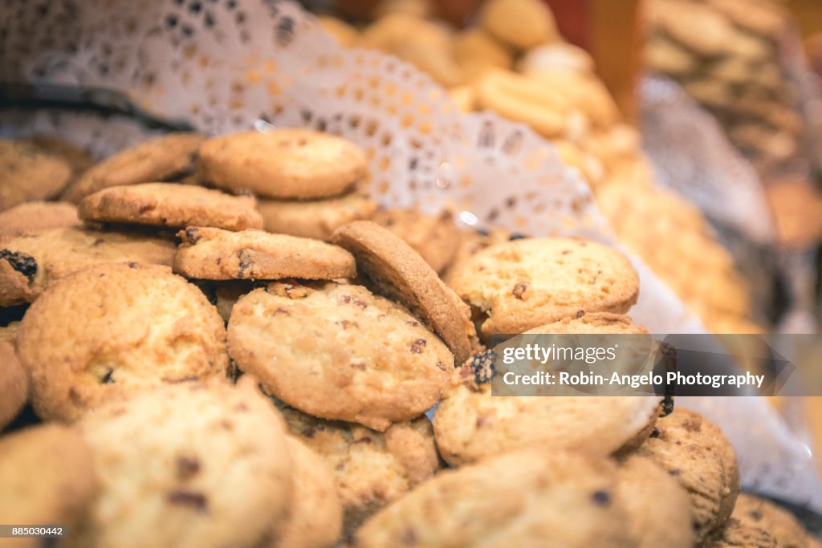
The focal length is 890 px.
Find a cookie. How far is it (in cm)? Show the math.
Pixel: (339, 352)
Edge pixels: (230, 319), (444, 383)
Span in pixels = sqrt((444 - 230)^2 + (383 - 319)^2) = 223 px
True span ≈ 5.8 cm
Depth = focal length * true span / span in pixels = 890 * 5.8 / 223 = 23.1 cm
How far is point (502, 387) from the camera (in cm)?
22.5
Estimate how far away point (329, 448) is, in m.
0.227
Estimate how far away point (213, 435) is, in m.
0.192
